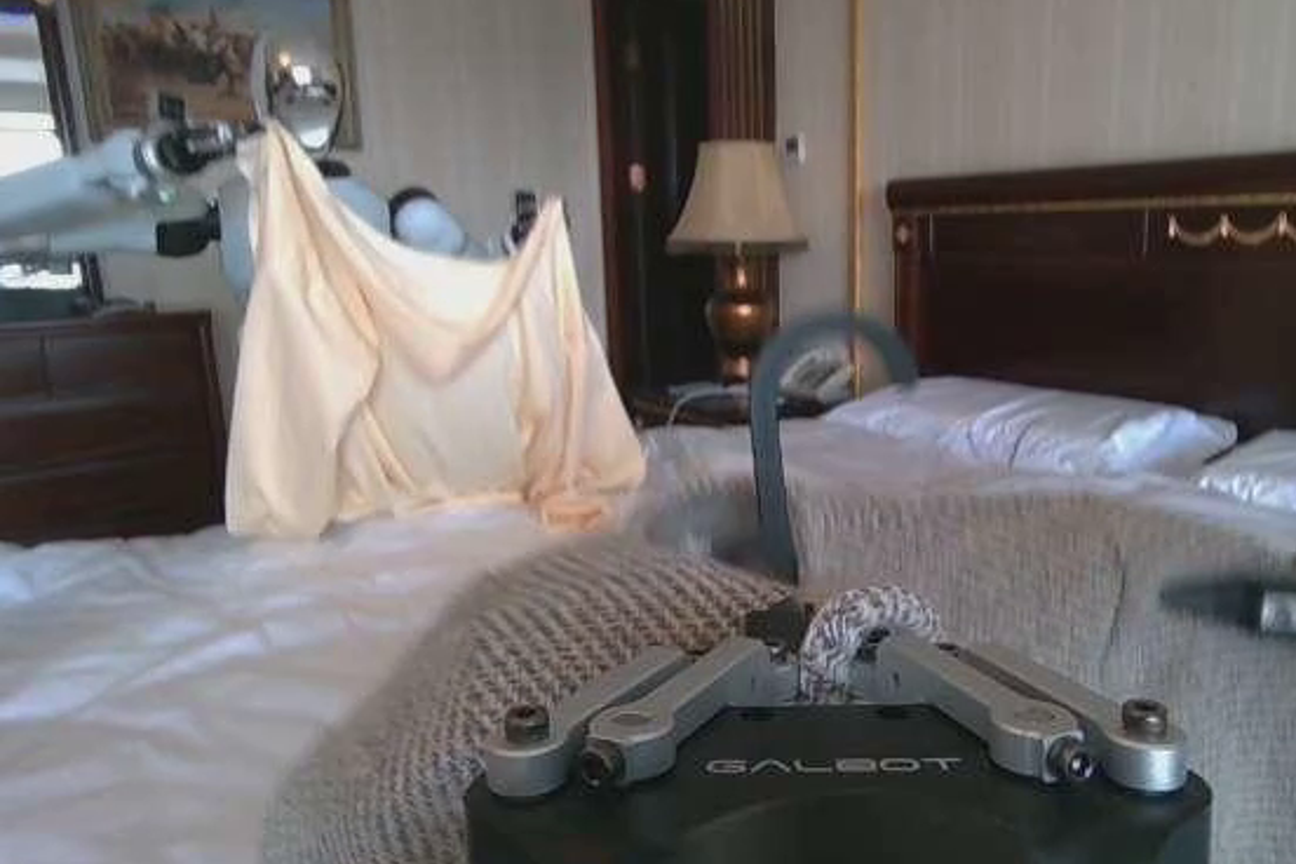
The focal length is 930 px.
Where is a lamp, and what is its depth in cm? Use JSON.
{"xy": [738, 219], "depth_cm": 268.4}
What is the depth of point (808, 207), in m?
2.897
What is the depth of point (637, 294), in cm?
394.2
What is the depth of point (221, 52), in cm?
300.9
